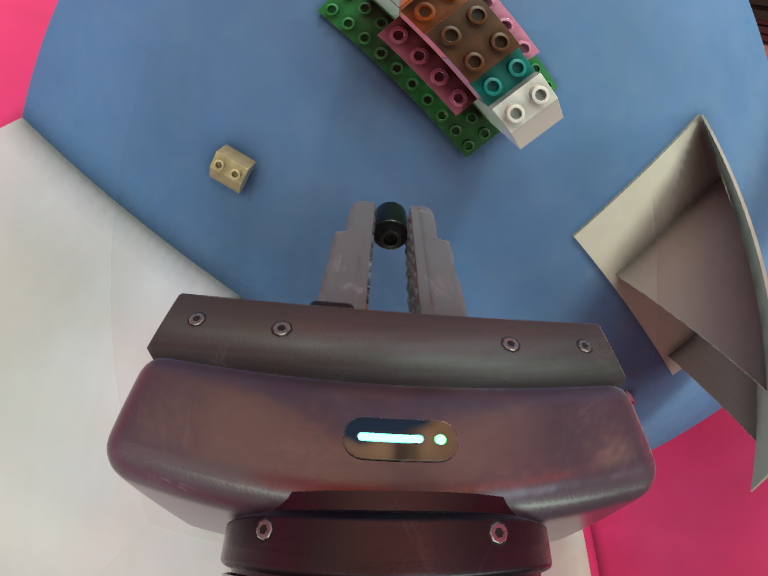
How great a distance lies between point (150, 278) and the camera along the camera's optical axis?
0.927ft

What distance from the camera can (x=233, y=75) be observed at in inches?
8.58

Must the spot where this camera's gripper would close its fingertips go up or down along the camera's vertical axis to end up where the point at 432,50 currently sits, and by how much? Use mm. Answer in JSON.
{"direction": "up", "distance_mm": 96}

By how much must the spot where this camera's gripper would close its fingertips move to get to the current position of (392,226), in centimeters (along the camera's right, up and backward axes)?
(0.1, -0.4, 1.1)

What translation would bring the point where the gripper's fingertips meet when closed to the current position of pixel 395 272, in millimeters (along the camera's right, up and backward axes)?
(8, -16, -175)

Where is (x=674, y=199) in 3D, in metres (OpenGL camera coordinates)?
(0.299, 0.091, -0.262)

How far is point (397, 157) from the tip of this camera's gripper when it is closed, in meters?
0.127

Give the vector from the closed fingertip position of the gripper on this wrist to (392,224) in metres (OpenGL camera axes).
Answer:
(0.001, -0.003, 0.011)

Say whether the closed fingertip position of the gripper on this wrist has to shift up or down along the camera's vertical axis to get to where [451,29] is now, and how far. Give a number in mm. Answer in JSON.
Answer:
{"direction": "up", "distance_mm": 81}

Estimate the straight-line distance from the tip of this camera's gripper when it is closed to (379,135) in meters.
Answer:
0.127

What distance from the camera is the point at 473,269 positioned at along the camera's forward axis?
33.2 cm

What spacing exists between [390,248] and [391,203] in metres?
0.024

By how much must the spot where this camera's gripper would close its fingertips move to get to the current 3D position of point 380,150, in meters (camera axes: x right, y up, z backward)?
(-0.006, 0.078, -0.100)

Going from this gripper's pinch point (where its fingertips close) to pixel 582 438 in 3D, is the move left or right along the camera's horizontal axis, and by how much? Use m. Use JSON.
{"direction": "right", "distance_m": 0.034}

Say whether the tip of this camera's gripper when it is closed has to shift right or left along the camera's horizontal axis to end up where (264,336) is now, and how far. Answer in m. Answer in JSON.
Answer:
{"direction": "left", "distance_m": 0.028}

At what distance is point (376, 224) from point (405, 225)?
0.50 inches

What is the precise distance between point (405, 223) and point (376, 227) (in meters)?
0.013

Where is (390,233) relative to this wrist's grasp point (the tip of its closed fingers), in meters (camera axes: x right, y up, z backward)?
(0.000, -0.007, 0.013)

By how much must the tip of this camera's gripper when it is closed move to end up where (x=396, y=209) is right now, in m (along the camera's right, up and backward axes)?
(0.003, 0.005, 0.004)

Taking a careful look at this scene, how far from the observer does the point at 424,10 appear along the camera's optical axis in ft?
0.399
